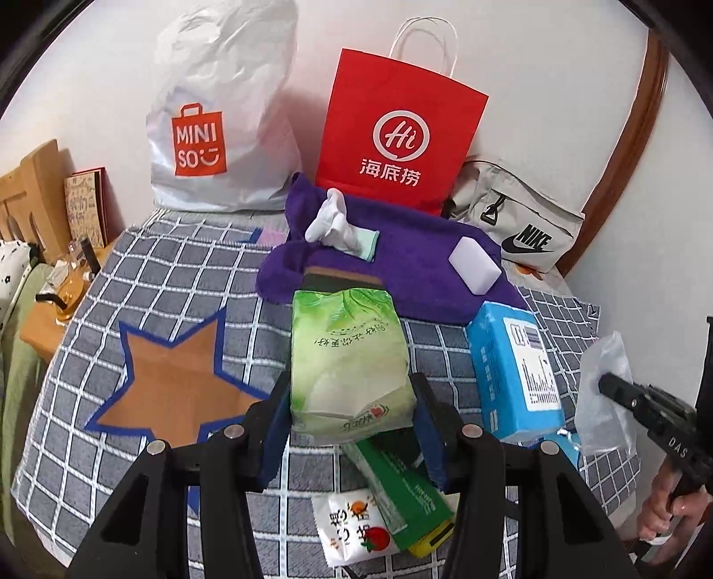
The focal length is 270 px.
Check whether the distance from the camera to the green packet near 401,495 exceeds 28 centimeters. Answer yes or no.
no
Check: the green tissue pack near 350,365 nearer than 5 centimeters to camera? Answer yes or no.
no
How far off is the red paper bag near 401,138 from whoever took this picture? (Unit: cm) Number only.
34.6
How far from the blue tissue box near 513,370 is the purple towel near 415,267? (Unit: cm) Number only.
20.5
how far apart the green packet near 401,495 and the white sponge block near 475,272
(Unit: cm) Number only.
32.1
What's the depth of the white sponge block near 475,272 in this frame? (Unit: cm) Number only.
37.9
